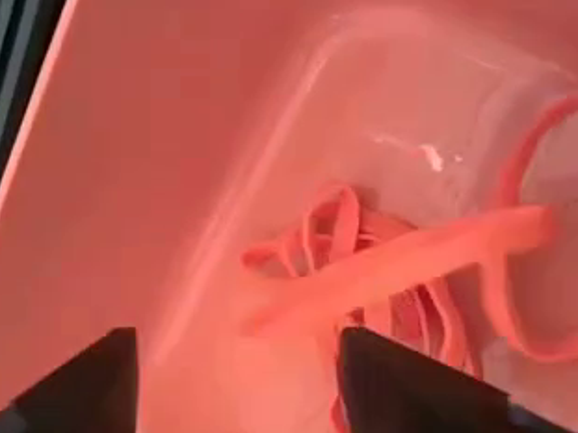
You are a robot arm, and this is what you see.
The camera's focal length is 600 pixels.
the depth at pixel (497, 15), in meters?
0.156
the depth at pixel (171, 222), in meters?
0.182
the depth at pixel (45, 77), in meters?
0.126
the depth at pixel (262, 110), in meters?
0.183
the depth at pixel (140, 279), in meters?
0.185
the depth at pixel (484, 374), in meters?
0.165
